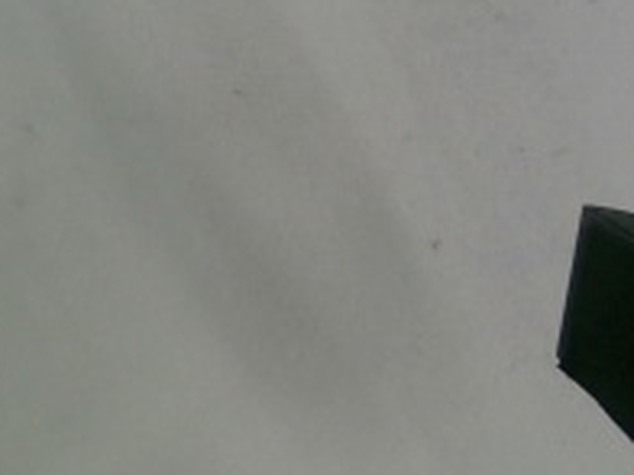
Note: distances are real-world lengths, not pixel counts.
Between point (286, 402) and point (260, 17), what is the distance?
93 millimetres

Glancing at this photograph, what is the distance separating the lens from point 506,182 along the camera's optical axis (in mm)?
172

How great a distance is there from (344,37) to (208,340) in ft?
0.26

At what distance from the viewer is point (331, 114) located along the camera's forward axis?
16.4 centimetres

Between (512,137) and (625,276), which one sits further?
(512,137)

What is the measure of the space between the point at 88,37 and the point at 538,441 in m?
0.15

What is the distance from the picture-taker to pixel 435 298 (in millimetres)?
176

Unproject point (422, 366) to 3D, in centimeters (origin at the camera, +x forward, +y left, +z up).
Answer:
(17.9, -2.4, -3.1)

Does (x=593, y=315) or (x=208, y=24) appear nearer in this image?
(x=593, y=315)

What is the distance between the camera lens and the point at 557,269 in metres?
0.18

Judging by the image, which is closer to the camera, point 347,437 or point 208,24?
point 208,24

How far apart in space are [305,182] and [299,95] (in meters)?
0.02

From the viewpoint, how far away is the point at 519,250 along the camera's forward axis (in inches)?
6.91

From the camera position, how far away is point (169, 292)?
16.9cm

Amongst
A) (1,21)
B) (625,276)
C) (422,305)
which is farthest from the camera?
(422,305)

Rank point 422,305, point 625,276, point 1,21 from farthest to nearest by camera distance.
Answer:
point 422,305 > point 1,21 > point 625,276

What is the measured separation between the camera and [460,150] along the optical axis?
16.9 cm

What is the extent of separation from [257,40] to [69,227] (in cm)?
6.3

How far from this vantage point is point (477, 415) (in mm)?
183

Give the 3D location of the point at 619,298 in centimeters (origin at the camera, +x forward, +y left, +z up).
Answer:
(9.4, -3.6, -0.7)

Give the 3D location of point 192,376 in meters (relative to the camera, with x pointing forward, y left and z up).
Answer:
(0.174, 0.031, -0.034)

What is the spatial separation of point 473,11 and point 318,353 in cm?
8.7

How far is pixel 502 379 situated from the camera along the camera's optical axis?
182 millimetres
